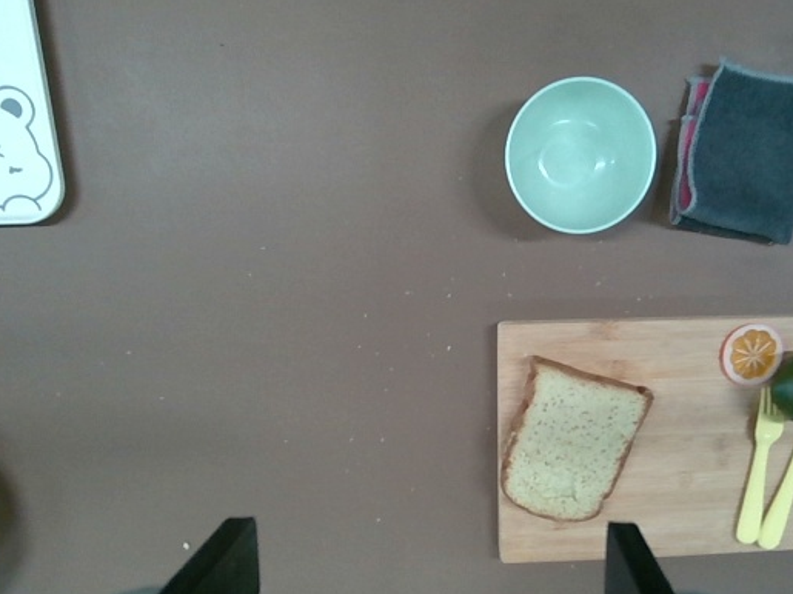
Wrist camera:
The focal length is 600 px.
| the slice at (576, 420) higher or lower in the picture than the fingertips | higher |
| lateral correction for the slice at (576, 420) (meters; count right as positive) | 0.10 |
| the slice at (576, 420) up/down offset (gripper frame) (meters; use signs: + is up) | -0.07 |
